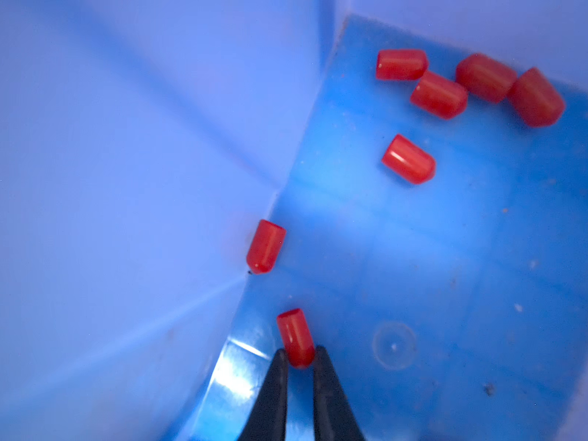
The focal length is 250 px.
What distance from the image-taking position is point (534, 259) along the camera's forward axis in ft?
0.287

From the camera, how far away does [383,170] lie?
0.097 meters

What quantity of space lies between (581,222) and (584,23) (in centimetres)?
6.1

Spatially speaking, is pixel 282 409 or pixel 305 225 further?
pixel 305 225

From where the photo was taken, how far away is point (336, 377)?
0.247 feet

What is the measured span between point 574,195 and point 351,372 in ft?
0.338

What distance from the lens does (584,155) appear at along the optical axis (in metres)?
0.086

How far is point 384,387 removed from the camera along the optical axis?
0.094 m

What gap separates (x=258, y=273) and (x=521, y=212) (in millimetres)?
101

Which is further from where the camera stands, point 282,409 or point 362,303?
point 362,303

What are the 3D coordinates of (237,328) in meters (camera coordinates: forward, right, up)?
(0.103, -0.023, -0.042)

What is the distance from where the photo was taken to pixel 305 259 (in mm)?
101

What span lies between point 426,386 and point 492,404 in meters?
0.024

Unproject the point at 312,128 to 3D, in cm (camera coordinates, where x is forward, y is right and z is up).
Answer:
(10.2, 0.8, 3.6)

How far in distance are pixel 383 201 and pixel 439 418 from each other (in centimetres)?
7.9

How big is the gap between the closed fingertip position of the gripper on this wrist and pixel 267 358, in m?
0.016

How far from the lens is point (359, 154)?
0.099m

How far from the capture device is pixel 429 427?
9.1cm

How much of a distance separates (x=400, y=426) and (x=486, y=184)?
92 millimetres

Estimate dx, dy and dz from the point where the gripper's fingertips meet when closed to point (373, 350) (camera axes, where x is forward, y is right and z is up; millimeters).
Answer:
(0, 27, 3)

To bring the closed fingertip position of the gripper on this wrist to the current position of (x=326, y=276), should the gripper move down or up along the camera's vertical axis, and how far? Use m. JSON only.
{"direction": "up", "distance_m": 0.029}

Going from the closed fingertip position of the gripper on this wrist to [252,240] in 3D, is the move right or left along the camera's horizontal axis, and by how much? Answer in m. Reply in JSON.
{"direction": "left", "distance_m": 0.020}

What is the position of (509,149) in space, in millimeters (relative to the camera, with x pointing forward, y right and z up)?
(90, 82, 25)

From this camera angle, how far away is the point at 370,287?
0.319 ft

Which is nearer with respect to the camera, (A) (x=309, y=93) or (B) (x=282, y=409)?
(B) (x=282, y=409)
